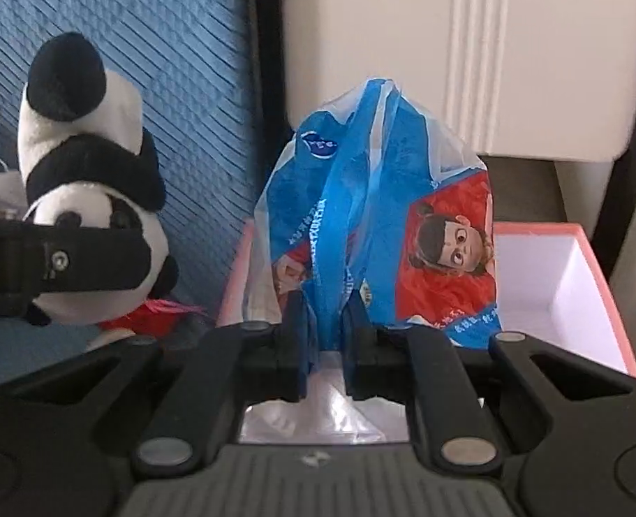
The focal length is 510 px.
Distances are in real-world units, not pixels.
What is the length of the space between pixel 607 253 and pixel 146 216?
1.460ft

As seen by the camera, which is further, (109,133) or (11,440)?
(109,133)

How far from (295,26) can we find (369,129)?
0.814ft

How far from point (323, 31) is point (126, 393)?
35.9cm

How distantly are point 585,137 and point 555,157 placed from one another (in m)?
0.032

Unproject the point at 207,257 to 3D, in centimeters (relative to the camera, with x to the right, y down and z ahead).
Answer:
(-11.5, 0.0, 53.8)

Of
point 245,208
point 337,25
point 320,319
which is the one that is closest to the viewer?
point 320,319

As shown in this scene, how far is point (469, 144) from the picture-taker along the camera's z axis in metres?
0.414

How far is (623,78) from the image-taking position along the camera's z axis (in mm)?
352

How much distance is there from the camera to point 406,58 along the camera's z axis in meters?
0.377

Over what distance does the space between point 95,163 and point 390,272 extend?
0.107 metres

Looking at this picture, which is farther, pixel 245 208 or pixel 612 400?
pixel 245 208

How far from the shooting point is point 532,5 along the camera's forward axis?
1.094 feet

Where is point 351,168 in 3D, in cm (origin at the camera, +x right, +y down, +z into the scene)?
(1.0, -2.7, 15.6)

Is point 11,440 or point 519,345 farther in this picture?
point 519,345

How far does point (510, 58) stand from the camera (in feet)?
1.189

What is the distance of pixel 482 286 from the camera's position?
15.9cm

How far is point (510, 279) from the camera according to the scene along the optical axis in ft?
1.590

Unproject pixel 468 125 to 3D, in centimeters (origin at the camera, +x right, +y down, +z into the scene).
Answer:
(12.4, -10.7, 40.4)

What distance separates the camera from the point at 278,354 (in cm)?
9.6

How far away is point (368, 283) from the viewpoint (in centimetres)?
14.7

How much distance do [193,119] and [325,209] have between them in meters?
0.328

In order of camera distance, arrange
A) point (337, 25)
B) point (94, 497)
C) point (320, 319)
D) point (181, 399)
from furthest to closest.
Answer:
point (337, 25), point (320, 319), point (181, 399), point (94, 497)
